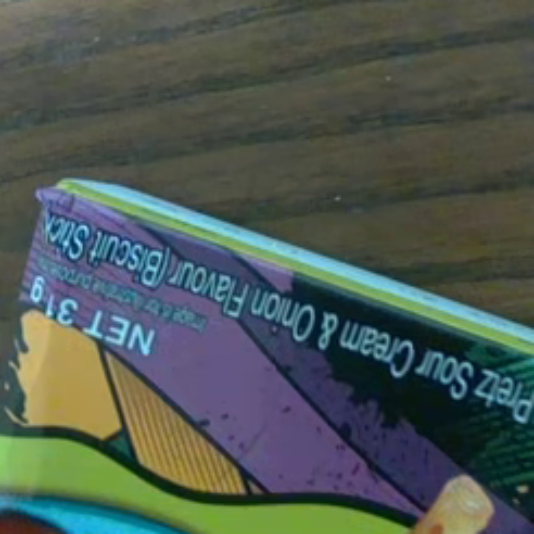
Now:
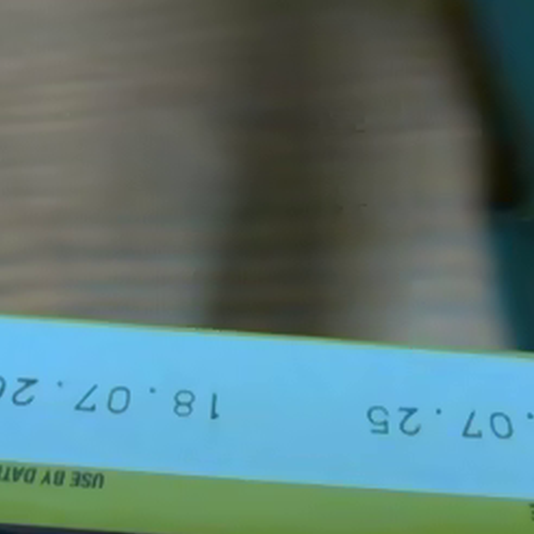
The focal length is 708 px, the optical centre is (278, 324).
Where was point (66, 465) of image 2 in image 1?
moved
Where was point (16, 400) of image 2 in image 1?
moved
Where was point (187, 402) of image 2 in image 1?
moved
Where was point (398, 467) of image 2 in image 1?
moved
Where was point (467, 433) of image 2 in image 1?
moved
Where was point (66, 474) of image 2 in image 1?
moved
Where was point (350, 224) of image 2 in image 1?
out of view
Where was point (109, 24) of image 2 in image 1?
out of view
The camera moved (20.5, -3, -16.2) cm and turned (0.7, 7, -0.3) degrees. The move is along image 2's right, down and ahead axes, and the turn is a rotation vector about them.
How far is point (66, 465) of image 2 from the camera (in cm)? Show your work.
In image 1: it moved, so can't triangulate
Depth ≈ 5.6 cm
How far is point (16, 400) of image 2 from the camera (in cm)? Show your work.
In image 1: it moved, so can't triangulate
Depth ≈ 6.0 cm
